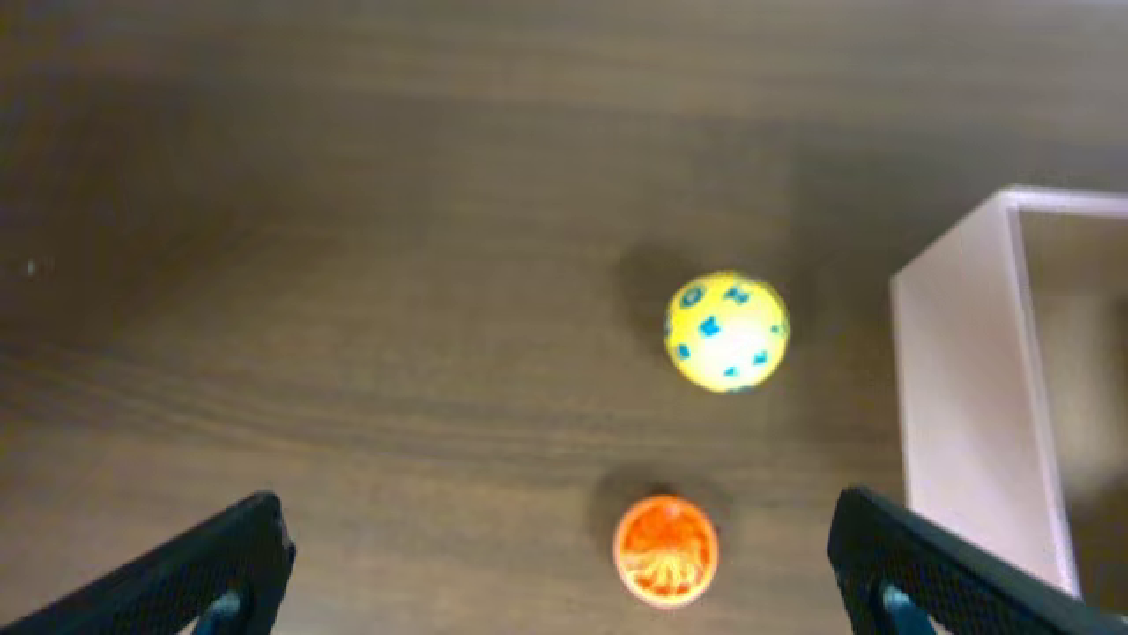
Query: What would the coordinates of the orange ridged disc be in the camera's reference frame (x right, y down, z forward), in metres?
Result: (0.052, 0.118, 0.292)
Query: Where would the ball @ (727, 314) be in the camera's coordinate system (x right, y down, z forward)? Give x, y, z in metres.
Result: (0.084, -0.002, 0.297)
